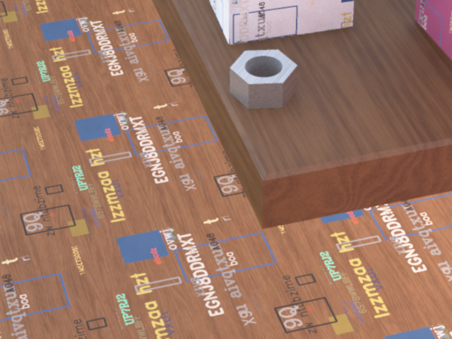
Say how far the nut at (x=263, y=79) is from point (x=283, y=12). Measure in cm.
5.4
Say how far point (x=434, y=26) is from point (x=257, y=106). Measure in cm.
9.8
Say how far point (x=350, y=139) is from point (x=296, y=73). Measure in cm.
4.2
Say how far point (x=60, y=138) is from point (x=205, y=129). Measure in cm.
21.8
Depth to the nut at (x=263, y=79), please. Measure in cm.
60.6
